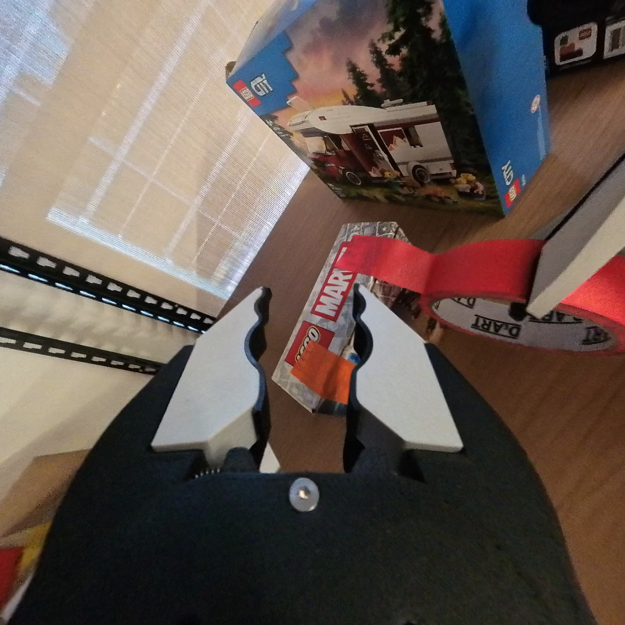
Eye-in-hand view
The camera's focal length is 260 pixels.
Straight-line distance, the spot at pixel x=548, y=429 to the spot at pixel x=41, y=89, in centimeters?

64.6

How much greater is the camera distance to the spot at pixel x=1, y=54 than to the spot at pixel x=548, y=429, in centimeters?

12.4

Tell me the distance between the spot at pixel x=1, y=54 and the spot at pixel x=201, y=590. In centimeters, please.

55.9

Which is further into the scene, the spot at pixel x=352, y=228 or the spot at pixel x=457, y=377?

spot at pixel x=352, y=228

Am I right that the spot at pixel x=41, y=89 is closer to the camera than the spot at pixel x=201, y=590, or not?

No

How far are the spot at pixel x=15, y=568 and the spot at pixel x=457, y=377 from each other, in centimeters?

92.8

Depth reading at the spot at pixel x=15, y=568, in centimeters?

52.9

